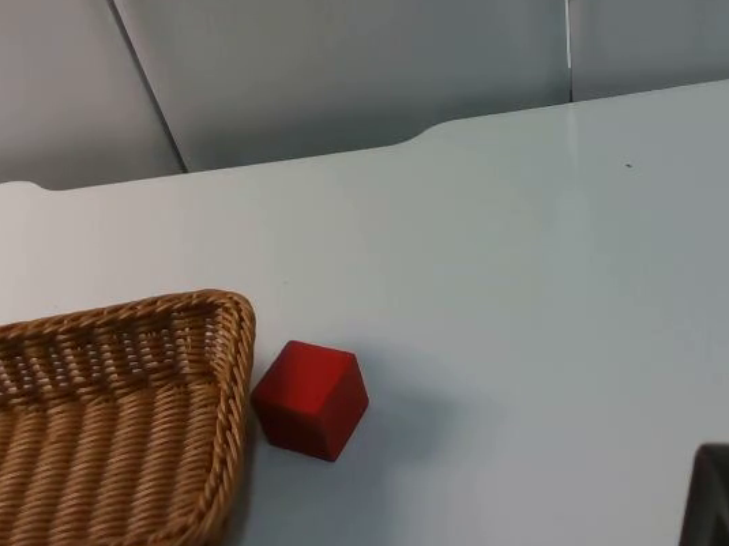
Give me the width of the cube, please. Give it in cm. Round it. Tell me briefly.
About 7cm, judging by the image.
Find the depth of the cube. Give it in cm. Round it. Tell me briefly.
It's 49cm away.
